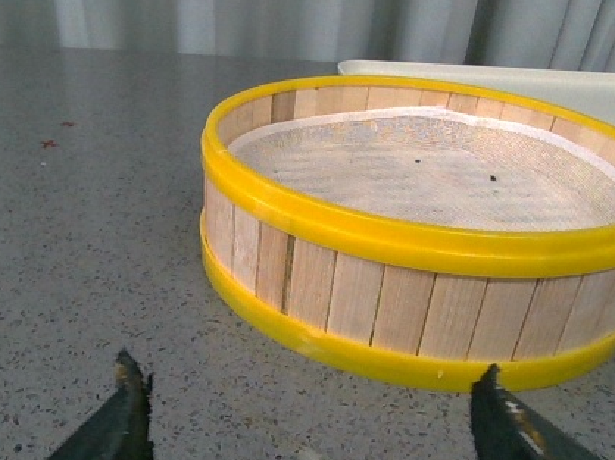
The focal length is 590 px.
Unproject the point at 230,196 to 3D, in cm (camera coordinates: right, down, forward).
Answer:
(-3.1, -1.3, 23.4)

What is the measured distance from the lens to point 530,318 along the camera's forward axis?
0.699 ft

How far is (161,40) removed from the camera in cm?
74.4

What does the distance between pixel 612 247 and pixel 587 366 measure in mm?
58

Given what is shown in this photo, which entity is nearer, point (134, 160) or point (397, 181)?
point (397, 181)

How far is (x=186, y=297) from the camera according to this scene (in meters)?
0.26

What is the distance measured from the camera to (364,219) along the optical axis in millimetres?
202

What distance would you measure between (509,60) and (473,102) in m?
0.44

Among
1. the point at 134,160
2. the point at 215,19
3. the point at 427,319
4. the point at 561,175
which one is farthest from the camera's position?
the point at 215,19

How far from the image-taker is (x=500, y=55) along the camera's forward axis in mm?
779

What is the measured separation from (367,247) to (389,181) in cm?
13.9

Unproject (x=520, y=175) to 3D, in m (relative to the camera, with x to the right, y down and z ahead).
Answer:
(0.122, -0.031, 0.356)

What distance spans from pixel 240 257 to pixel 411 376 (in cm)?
8.2

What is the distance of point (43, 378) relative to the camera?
207 millimetres

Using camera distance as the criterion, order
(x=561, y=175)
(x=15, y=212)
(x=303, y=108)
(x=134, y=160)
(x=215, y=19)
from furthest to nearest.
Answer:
(x=215, y=19), (x=134, y=160), (x=303, y=108), (x=561, y=175), (x=15, y=212)

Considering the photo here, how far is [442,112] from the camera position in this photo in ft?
1.29

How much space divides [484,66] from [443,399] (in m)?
0.59

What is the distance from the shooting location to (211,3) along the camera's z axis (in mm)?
711

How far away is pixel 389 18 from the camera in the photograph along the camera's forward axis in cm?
76.5

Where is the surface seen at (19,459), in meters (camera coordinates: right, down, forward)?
(-0.092, 0.073, 0.174)

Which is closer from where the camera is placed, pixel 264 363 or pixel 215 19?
pixel 264 363

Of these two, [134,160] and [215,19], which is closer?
[134,160]

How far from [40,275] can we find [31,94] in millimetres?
330
